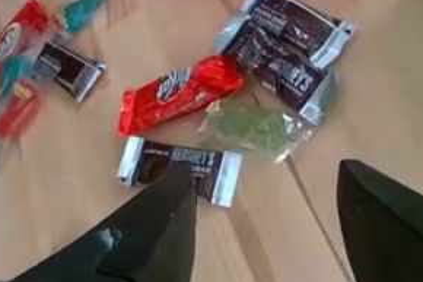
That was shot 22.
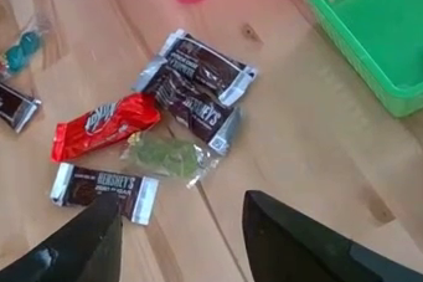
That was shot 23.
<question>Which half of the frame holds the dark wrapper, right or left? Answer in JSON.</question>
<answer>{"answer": "left"}</answer>
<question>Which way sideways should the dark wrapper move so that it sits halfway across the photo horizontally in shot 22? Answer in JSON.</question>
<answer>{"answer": "left"}</answer>
